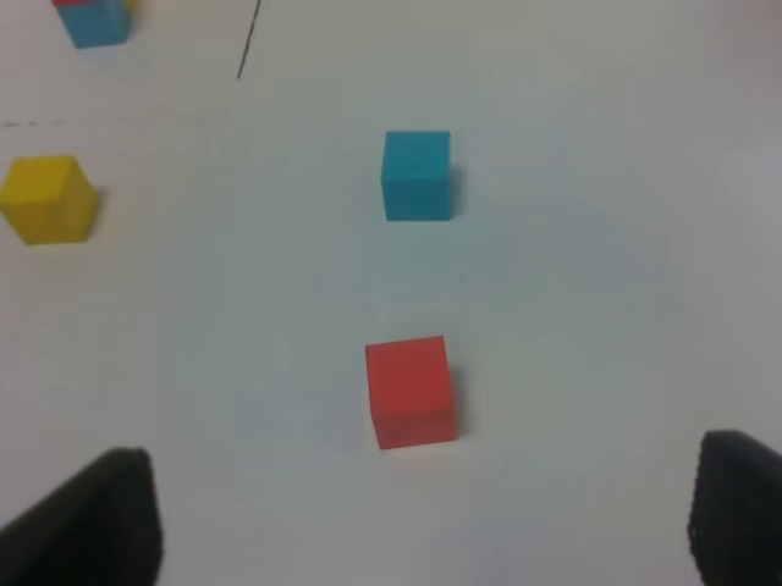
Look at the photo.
TCP lateral offset to the yellow cube @ (47, 195): Left 20 cm.
hand lateral shift for the blue block @ (417, 159): Right 2 cm.
left or right the red block @ (411, 393): Right.
